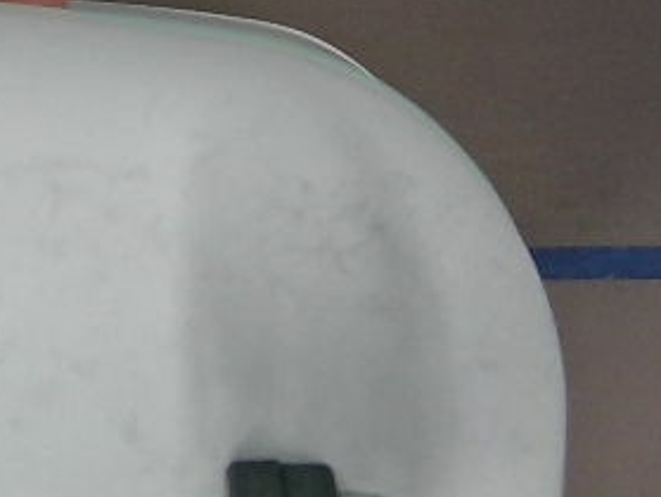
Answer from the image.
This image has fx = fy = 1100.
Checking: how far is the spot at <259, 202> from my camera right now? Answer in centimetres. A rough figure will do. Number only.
15
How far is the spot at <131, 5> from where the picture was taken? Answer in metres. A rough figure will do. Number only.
0.32
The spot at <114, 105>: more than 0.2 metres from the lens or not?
no
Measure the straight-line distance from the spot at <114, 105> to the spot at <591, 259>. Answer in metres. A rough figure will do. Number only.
0.22
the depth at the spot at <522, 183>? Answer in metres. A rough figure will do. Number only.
0.34
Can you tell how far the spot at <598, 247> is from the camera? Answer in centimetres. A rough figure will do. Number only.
34
